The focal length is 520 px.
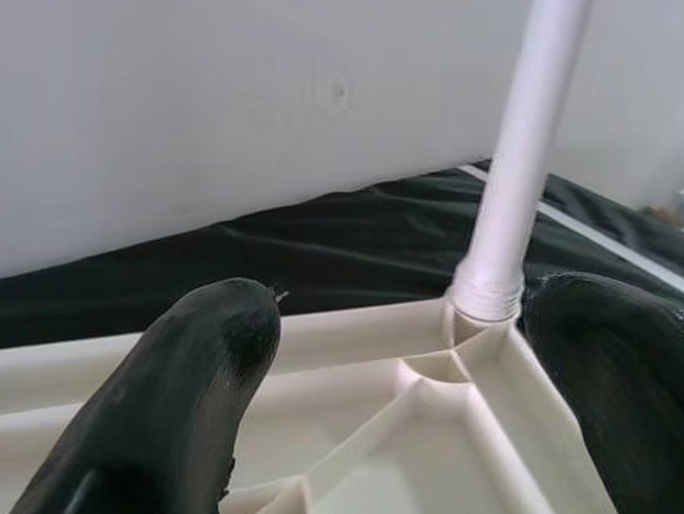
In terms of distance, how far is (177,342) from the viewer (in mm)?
71

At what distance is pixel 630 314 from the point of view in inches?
2.83

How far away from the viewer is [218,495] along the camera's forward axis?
76 millimetres

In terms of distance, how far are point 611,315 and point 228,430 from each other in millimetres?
59

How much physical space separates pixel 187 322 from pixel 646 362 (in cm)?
6.3

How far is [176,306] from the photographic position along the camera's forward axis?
8.1 cm

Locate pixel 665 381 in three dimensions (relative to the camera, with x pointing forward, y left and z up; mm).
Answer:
(64, -41, -16)

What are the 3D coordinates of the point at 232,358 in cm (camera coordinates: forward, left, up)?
(7.9, 1.6, -1.5)

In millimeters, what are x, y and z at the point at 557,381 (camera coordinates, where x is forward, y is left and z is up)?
(90, -38, -22)

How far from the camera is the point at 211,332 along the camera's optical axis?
0.076 m

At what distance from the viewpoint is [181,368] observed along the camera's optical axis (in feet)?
0.221

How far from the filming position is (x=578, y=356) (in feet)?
0.261

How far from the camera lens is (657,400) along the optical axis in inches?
2.55

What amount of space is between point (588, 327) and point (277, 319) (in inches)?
2.06

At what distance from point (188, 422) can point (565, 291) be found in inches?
2.52

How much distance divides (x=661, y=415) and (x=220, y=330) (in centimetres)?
6.1

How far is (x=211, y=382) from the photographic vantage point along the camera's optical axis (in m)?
0.070
